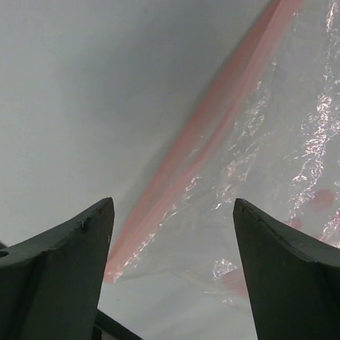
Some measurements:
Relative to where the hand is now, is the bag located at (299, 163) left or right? Right.
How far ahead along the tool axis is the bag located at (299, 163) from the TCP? 2.8 inches.
